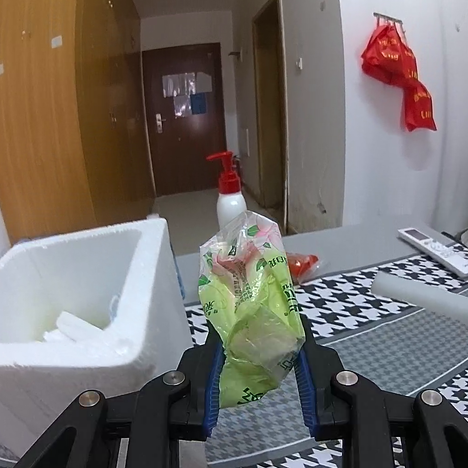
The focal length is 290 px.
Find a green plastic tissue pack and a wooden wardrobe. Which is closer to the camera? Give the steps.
Green plastic tissue pack: pixel (245, 284), depth ≈ 11.4 cm
Wooden wardrobe: pixel (63, 100), depth ≈ 94.9 cm
Comparison: 11.4 < 94.9
Closer to the camera: green plastic tissue pack
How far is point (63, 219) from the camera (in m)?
1.195
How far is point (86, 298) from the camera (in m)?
0.247
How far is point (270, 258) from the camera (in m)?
0.121
